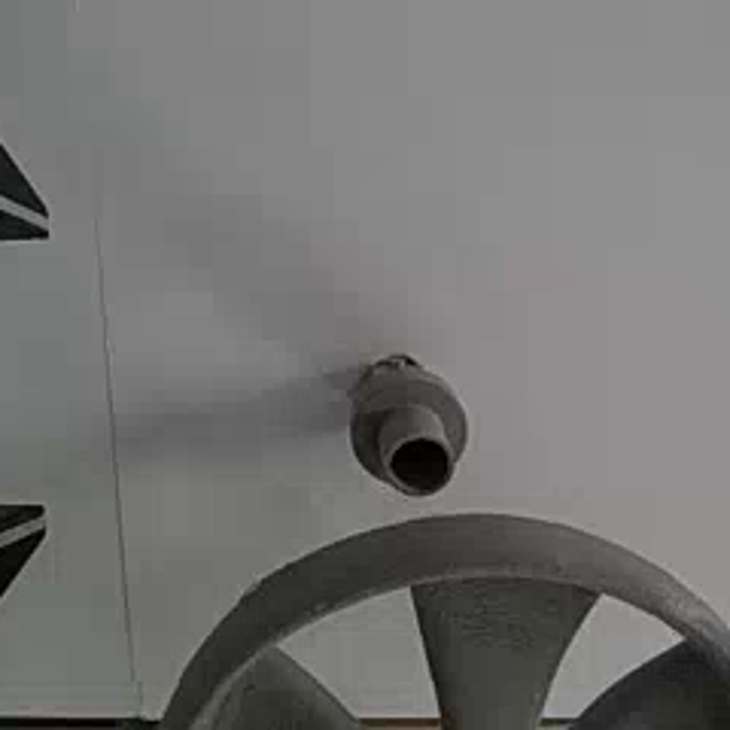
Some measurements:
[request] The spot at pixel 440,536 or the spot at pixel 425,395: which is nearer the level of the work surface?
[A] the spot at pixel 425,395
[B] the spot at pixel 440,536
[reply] A
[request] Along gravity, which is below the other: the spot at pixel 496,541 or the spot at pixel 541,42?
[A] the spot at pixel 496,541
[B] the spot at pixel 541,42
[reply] B
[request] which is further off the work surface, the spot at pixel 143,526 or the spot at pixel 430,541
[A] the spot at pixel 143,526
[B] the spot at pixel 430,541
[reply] B
